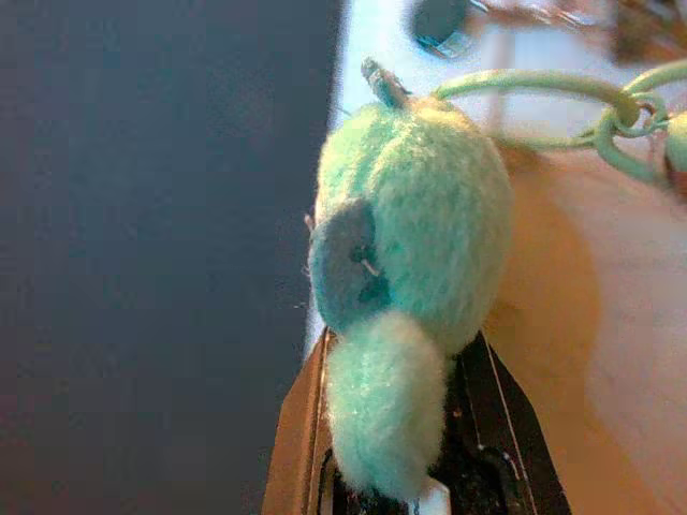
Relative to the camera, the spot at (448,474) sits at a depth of 6.6 centimetres.
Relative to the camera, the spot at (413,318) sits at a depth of 6.6 centimetres.
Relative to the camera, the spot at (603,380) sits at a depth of 9.0 centimetres.
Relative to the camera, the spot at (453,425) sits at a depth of 6.7 centimetres.
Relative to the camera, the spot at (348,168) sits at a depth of 7.2 centimetres.
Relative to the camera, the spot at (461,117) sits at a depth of 7.9 centimetres.
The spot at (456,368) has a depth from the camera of 7.6 centimetres.
